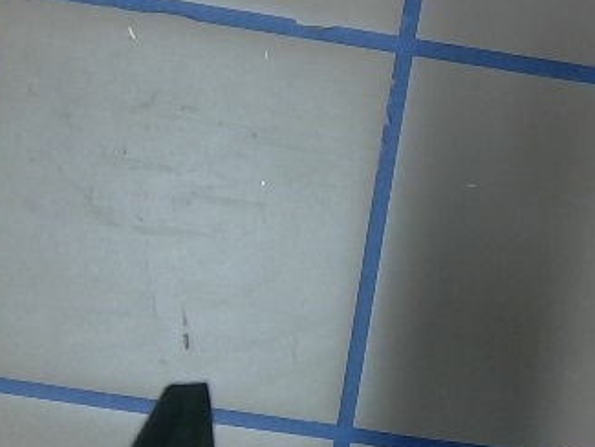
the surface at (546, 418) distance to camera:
51.4 centimetres
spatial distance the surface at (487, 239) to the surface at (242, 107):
16.2 centimetres
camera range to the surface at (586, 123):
47.7 centimetres
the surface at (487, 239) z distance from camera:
49.7 centimetres
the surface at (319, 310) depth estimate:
51.6 centimetres
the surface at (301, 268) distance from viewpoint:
51.2 centimetres
